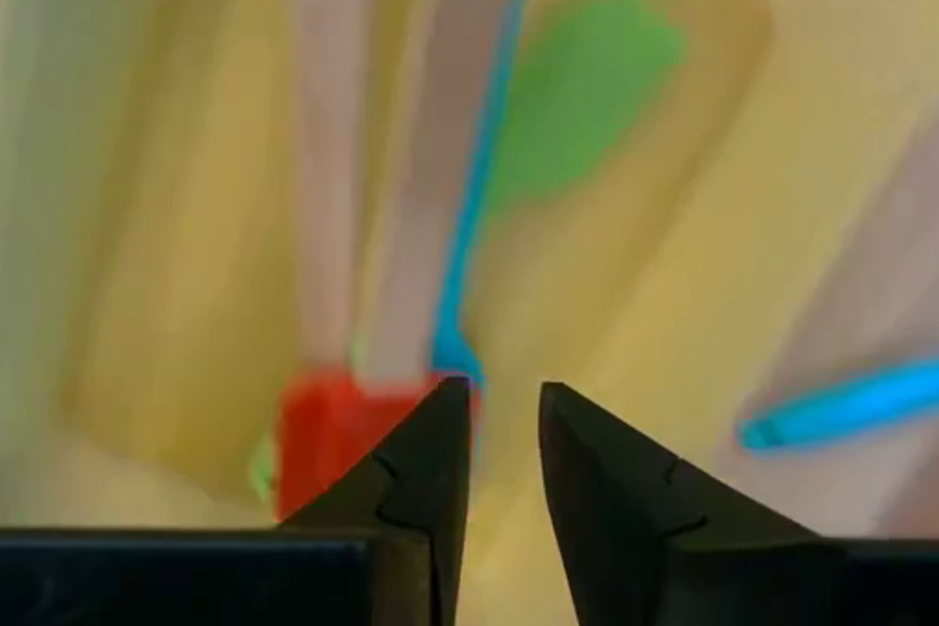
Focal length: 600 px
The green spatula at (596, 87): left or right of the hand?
Right.
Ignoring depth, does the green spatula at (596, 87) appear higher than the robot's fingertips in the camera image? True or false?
True.
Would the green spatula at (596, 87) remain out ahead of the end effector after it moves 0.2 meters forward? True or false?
False
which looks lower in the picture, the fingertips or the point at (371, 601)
The point at (371, 601).
